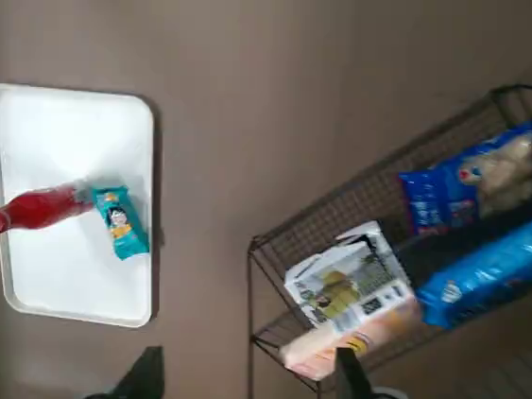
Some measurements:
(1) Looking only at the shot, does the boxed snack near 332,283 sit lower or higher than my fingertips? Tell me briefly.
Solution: In the shot, the boxed snack near 332,283 appears higher than the fingertips.
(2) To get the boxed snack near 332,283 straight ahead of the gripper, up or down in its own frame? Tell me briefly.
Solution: Move down.
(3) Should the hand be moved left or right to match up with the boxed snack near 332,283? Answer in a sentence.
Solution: With the gripper as reference, the boxed snack near 332,283 sits to the right.
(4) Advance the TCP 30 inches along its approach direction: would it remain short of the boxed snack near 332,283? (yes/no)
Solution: no
